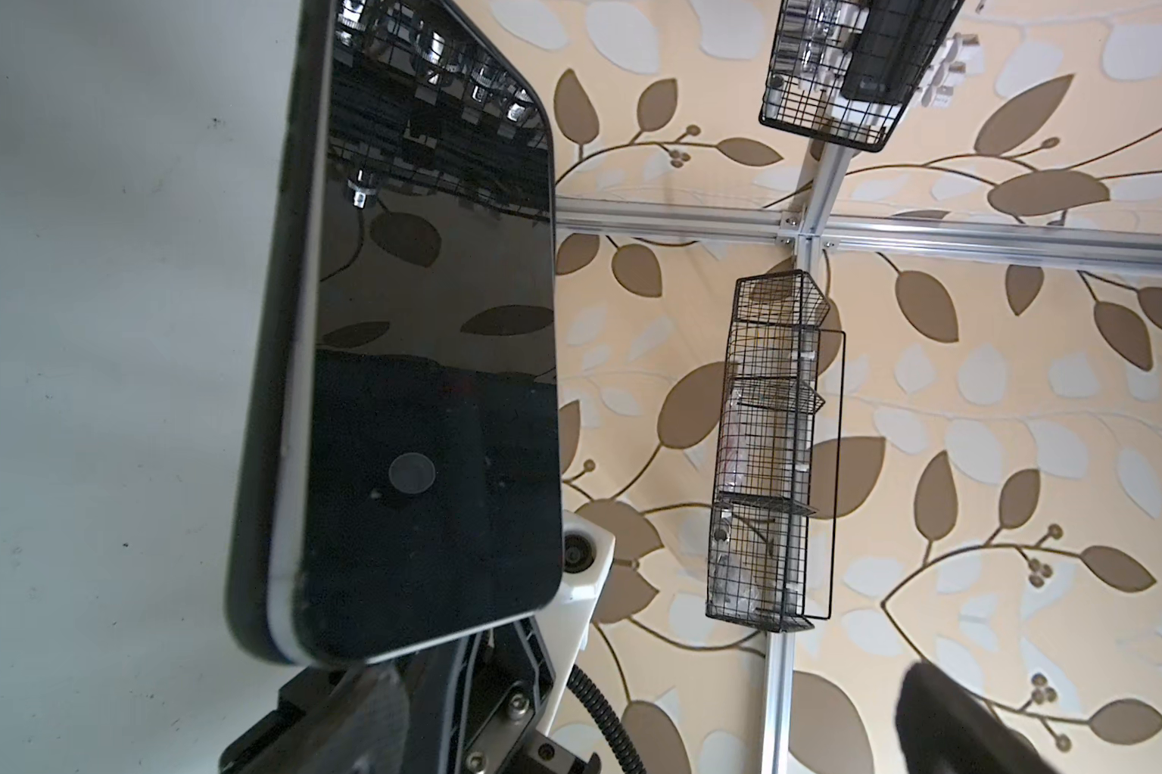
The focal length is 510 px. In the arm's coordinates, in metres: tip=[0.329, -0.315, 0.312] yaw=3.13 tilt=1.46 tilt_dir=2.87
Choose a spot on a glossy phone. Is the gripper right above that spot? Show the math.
Glossy phone: pixel (432, 304)
Going straight down, the gripper lands at: (429, 669)
Gap right in the picture ≈ 0.052 m
Gap up in the picture ≈ 0.044 m
Picture right, in the arm's axes = (cos(yaw), sin(yaw)) = (cos(3.13), sin(3.13)) = (-1.000, 0.012)
Picture up, in the arm's axes = (-sin(yaw), cos(yaw)) = (-0.012, -1.000)
Move = gap right * picture right + gap up * picture up = 0.052 * (-1.000, 0.012) + 0.044 * (-0.012, -1.000) = (-0.053, -0.043) m
Goal = tip + move = (0.329, -0.315) + (-0.053, -0.043) = (0.276, -0.358) m
Distance to move = sqrt((-0.053)^2 + (-0.043)^2) = 0.068 m
Lined up (within 0.02 m)? 0.068 >= 0.02, so no
